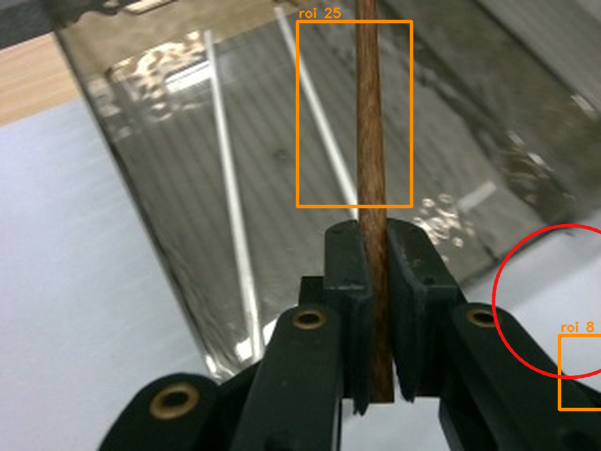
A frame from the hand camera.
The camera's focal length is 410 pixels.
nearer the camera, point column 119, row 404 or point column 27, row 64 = Point column 119, row 404
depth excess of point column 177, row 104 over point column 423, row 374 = 20 cm
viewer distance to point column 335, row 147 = 25 cm
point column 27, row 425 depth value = 21 cm
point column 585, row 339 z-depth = 21 cm
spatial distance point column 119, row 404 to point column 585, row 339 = 24 cm
